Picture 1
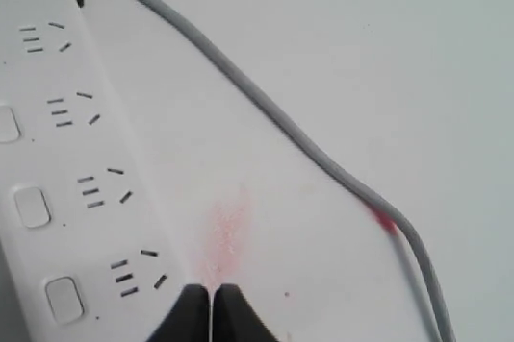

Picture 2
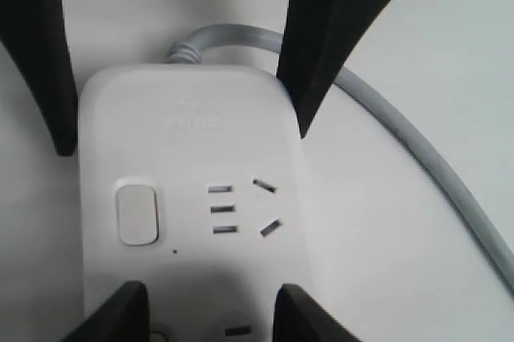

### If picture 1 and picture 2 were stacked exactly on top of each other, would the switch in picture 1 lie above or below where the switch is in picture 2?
Below

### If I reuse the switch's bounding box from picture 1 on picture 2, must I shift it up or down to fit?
Up

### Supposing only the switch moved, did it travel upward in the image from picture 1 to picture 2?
Yes

